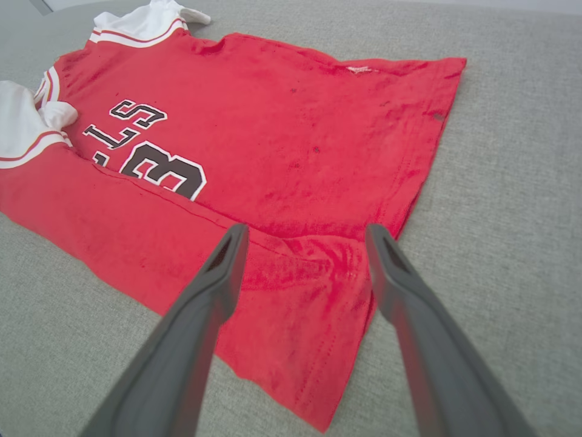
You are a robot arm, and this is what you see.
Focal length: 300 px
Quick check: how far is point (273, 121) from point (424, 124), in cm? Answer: 11.1
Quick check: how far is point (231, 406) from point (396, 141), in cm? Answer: 19.1
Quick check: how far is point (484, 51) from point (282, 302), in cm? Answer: 25.2
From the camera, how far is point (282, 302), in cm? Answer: 16.8
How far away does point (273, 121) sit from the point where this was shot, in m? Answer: 0.233
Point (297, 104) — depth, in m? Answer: 0.237
